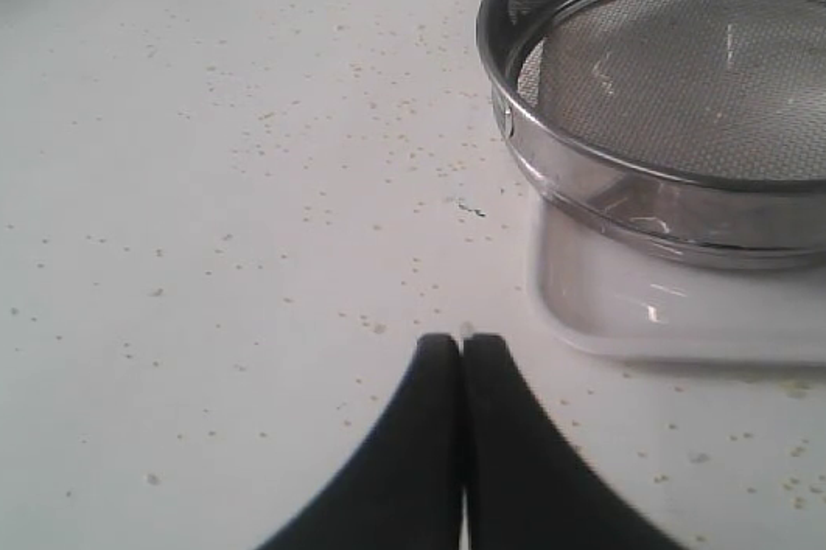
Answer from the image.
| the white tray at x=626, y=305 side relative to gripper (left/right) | Right |
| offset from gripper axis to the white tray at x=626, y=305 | 6.3 cm right; 6.7 cm down |
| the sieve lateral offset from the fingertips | 11.9 cm right |
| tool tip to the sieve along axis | 24.2 cm |
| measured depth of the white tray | 28.0 cm |
